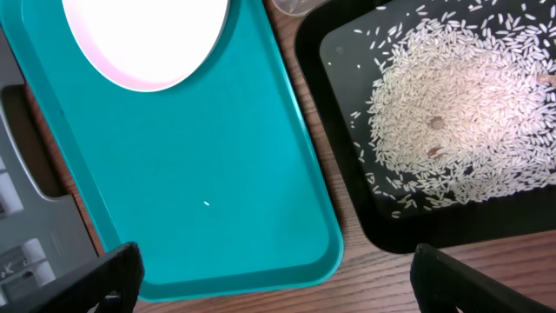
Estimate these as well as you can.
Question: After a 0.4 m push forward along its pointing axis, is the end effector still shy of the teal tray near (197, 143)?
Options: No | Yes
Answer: No

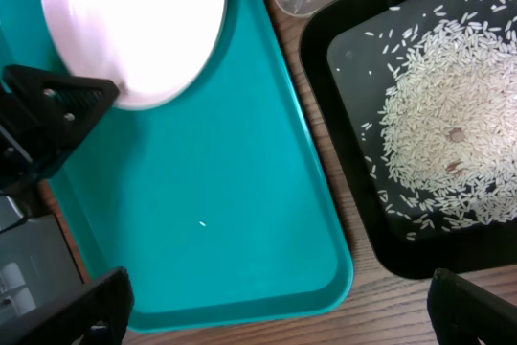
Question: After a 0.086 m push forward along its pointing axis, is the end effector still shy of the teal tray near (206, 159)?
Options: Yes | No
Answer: Yes

